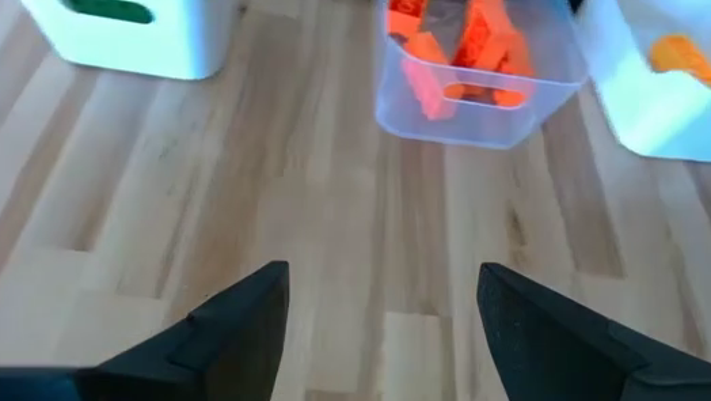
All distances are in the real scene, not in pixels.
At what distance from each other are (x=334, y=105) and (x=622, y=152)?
24.7 centimetres

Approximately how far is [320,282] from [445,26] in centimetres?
27.9

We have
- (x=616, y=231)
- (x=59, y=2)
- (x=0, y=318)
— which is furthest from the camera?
(x=616, y=231)

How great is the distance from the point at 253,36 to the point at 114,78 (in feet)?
0.378

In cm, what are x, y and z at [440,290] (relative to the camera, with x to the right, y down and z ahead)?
(5.5, 5.8, 28.3)

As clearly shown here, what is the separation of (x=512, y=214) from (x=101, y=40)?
12.50 inches

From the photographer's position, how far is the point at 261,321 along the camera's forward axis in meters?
0.077

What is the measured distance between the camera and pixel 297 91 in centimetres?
35.0

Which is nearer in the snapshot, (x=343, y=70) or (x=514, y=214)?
(x=514, y=214)

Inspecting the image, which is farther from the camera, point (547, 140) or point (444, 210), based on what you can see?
point (547, 140)

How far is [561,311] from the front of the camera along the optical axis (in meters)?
0.079

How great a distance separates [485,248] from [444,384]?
0.319 feet

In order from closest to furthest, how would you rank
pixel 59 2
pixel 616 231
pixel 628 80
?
pixel 59 2
pixel 616 231
pixel 628 80

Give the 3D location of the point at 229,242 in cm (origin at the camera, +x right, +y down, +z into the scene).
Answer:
(-7.9, 2.7, 27.6)

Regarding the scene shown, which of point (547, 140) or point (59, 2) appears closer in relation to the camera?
point (59, 2)

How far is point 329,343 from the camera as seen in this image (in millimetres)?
254

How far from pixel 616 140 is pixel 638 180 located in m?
0.041

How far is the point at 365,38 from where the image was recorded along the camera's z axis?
39.6 cm

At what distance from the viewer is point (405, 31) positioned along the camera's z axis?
1.231 ft

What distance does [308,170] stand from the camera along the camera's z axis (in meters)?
0.313

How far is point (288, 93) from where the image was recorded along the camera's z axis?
0.347m

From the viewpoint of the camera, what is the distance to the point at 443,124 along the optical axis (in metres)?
0.328

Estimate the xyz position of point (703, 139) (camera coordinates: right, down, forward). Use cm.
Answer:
(27.9, -4.9, 35.2)
